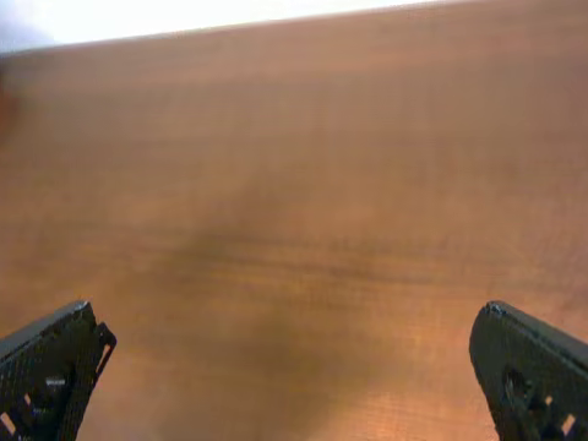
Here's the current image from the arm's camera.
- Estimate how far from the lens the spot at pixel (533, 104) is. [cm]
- Maybe 34.8 cm.
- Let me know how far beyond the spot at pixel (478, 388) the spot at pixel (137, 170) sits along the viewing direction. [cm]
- About 17.9 cm.
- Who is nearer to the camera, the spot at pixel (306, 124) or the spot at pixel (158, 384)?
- The spot at pixel (158, 384) is nearer.
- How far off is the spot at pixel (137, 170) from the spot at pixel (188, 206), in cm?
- That's roughly 8.7 cm.
